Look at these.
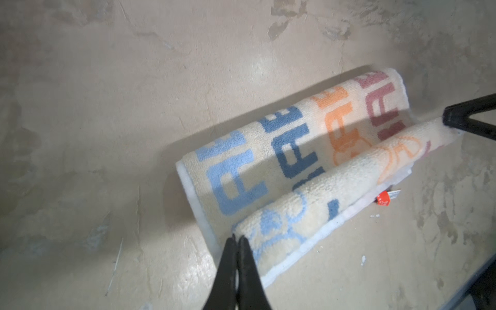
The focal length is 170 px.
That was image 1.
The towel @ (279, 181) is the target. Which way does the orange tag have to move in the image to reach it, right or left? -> left
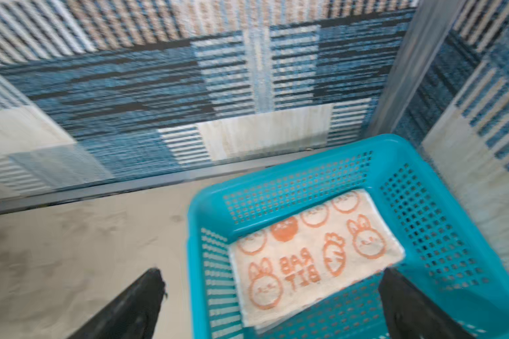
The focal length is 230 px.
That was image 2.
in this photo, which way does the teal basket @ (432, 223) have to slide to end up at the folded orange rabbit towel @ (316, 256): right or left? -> left
